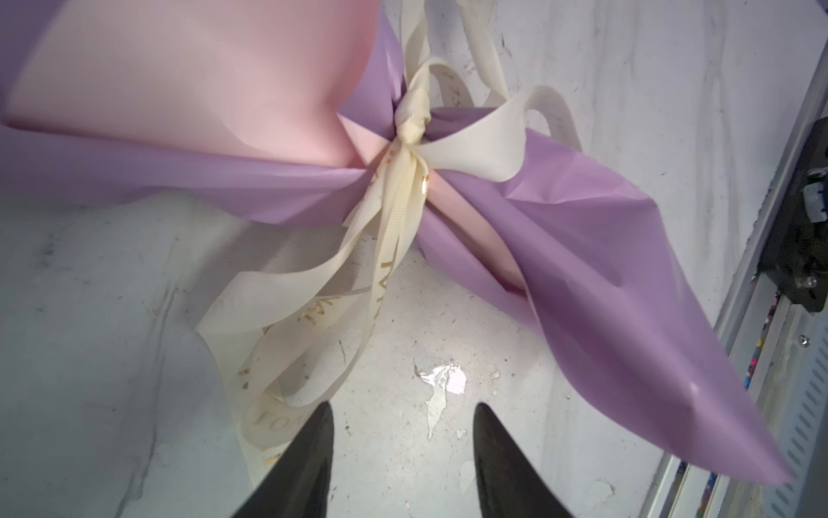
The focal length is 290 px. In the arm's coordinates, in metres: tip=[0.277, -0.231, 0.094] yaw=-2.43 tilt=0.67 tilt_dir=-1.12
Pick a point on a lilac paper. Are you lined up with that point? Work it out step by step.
Lilac paper: at (619, 319)
Going straight down, the gripper lands at: (376, 373)
Error right in the image ≈ 0.065 m
Error up in the image ≈ 0.031 m
Image right, in the arm's axes = (cos(yaw), sin(yaw)) = (cos(-2.43), sin(-2.43)) = (-0.757, -0.653)
Image up, in the arm's axes = (-sin(yaw), cos(yaw)) = (0.653, -0.757)
Move = error right × image right + error up × image up = 0.065 × (-0.757, -0.653) + 0.031 × (0.653, -0.757) = (-0.029, -0.066) m
Goal = tip + move = (0.277, -0.231) + (-0.029, -0.066) = (0.248, -0.297) m
Length of the move = √((-0.029)² + (-0.066)²) = 0.072 m
Lined up (within 0.02 m)? 0.072 ≥ 0.02, so no
